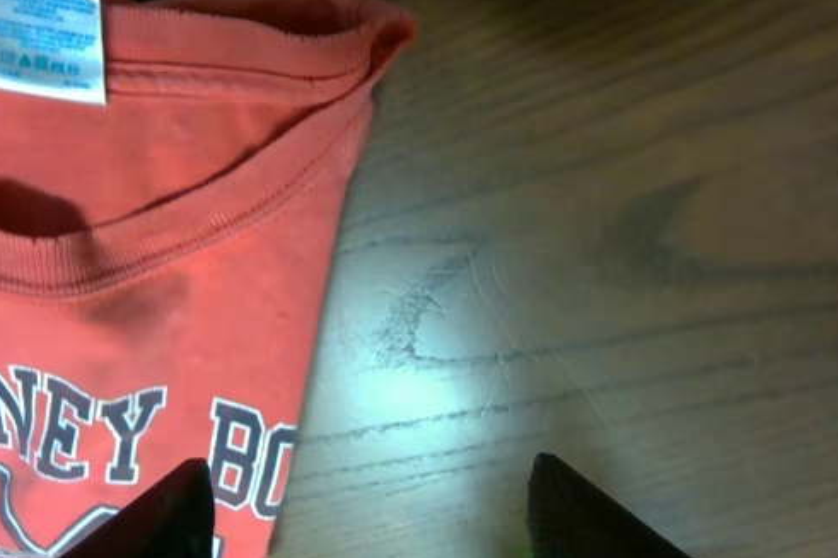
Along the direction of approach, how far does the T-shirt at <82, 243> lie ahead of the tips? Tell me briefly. Along the tool axis, the T-shirt at <82, 243> sits beyond the tool tip by 3.6 inches.
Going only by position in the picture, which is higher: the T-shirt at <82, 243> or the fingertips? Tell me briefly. In the picture, the T-shirt at <82, 243> appears higher than the fingertips.
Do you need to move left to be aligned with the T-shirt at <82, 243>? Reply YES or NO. YES
